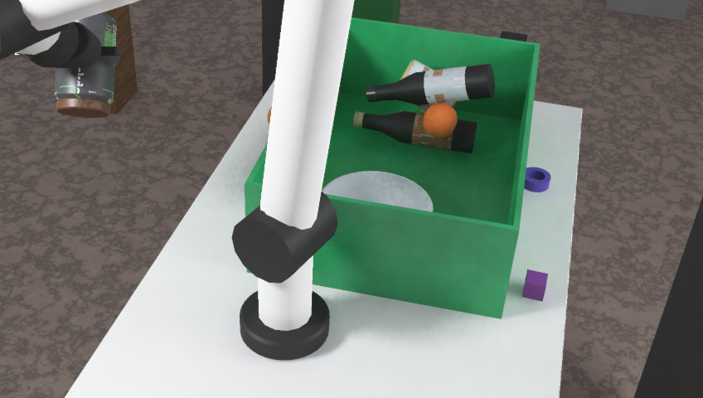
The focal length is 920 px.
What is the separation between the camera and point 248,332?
128.4 cm

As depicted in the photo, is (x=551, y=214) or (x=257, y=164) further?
(x=551, y=214)

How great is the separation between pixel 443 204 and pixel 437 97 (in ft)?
0.64

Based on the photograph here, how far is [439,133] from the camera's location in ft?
5.44

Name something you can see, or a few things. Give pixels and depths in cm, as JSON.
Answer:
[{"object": "block", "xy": [535, 285], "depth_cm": 139.9}, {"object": "bottle", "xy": [438, 86], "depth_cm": 162.8}]

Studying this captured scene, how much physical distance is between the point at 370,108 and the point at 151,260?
3.830 ft

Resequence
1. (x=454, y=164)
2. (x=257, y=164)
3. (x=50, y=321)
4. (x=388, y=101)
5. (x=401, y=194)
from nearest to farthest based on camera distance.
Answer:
(x=257, y=164) < (x=401, y=194) < (x=454, y=164) < (x=388, y=101) < (x=50, y=321)

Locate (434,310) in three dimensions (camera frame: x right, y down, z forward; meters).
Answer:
(0.126, 0.169, 1.386)

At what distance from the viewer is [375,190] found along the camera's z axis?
1584 millimetres

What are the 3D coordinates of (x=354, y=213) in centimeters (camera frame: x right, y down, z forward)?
(0.4, 2.1, 132.2)

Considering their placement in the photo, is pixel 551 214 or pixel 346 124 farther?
pixel 346 124

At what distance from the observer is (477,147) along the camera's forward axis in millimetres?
1757

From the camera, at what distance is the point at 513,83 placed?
1.80 m

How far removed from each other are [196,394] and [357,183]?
0.50 metres

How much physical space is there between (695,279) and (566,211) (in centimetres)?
45.2

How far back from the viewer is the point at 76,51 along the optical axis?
1158 millimetres

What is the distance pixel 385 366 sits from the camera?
128.8 cm

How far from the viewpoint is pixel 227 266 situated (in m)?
1.44
